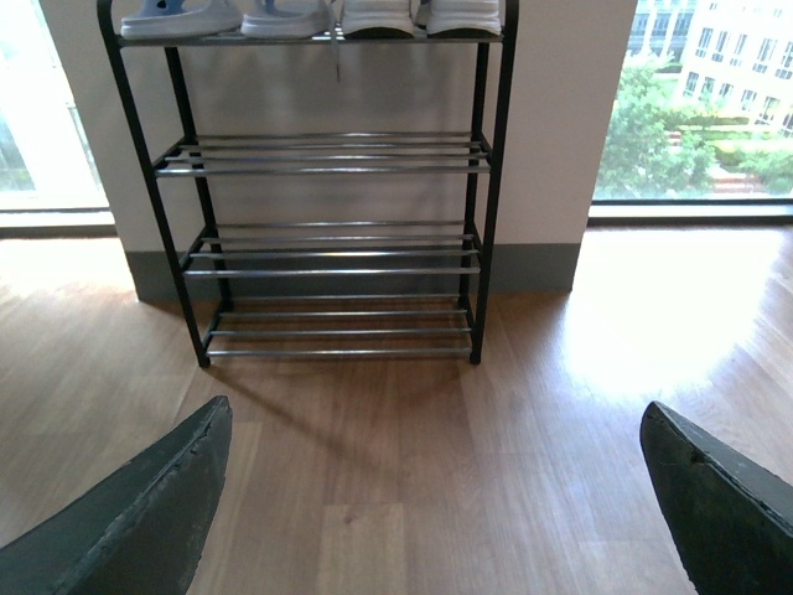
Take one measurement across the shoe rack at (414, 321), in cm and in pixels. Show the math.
Real size ≈ 54.3 cm
Edge pixels: (145, 183), (501, 183)
Size in the image = 501 - 145 = 356 px
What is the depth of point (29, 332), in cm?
101.8
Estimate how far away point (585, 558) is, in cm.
60.4
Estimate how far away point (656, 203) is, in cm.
145.2
